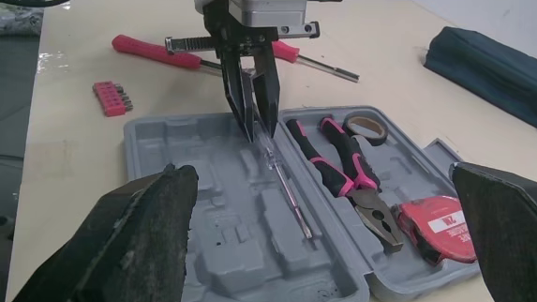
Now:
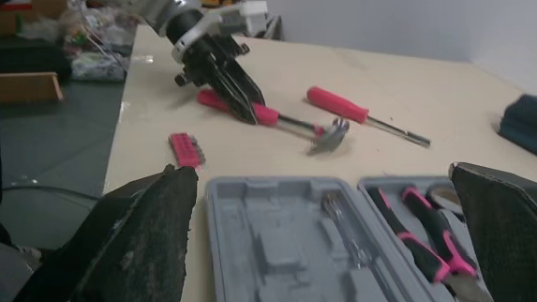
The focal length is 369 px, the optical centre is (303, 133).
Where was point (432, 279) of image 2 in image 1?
[337, 194]
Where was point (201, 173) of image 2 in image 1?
[124, 117]
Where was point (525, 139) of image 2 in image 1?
[446, 69]
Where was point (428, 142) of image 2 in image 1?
[357, 76]
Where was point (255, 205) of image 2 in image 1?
[175, 142]
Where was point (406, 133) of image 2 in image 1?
[335, 69]
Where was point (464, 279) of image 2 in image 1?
[366, 192]
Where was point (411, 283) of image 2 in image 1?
[317, 198]
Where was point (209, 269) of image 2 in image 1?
hidden
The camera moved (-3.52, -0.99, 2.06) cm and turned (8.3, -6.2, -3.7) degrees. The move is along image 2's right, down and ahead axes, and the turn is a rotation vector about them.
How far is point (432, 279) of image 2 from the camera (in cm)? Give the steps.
Same point in image 1: (337, 194)
Lens distortion: small
Corrected for the turn = (337, 194) rotated by (-8.3, 6.2, 3.7) degrees = (374, 256)
Shift in x = 374 - 432 = -58 px
Pixels from centre = 374 - 303 = 71 px
Depth = (focal length * move right - pixels from centre * move ahead) / shift = (369 * (-3.52) - 71 * 2.06) / (-58) = (-1298.88 - 146.26) / (-58) = -1445.14 / (-58) = 24.9 cm
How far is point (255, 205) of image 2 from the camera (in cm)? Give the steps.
Same point in image 1: (175, 142)
Lens distortion: small
Corrected for the turn = (175, 142) rotated by (-8.3, 6.2, 3.7) degrees = (215, 188)
Shift in x = 215 - 255 = -40 px
Pixels from centre = 215 - 303 = -88 px
Depth = (focal length * move right - pixels from centre * move ahead) / shift = (369 * (-3.52) - (-88) * 2.06) / (-40) = (-1298.88 - (-181.28)) / (-40) = -1117.6 / (-40) = 27.9 cm
